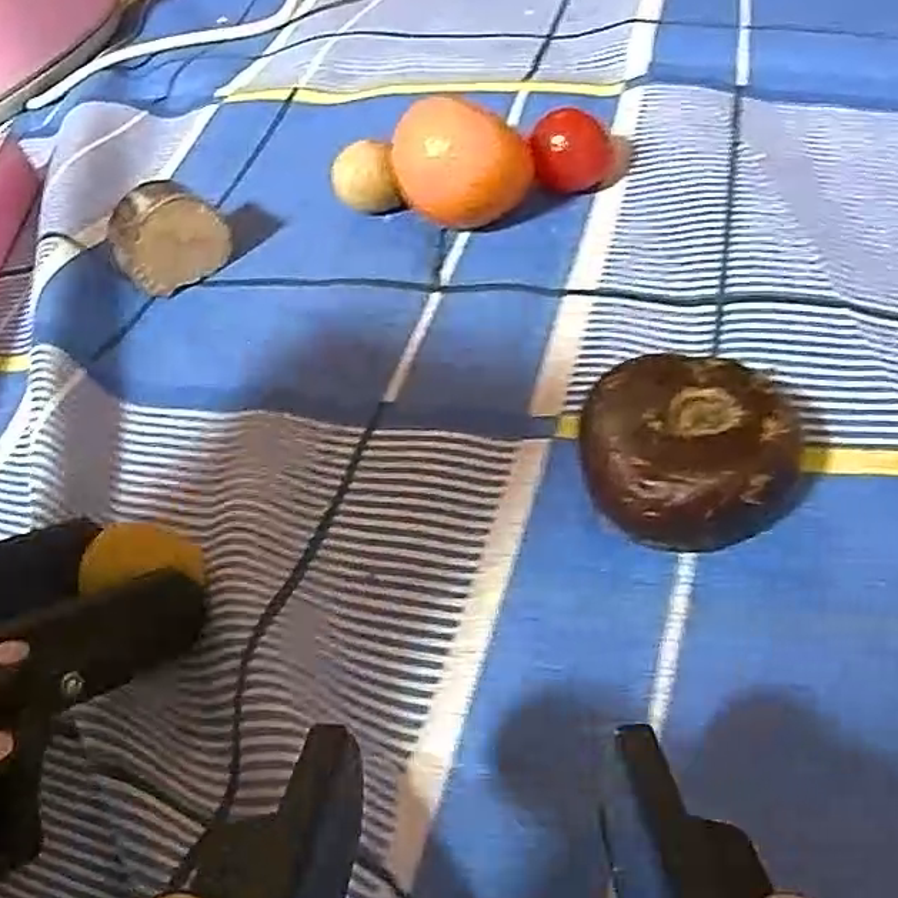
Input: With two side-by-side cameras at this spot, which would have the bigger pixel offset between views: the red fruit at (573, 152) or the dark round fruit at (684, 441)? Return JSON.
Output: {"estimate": "the dark round fruit"}
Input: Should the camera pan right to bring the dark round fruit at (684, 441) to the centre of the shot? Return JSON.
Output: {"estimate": "yes"}
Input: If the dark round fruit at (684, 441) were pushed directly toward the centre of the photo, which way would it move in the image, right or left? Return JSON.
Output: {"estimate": "left"}
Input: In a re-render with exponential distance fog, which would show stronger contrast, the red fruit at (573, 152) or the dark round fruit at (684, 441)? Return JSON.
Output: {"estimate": "the dark round fruit"}
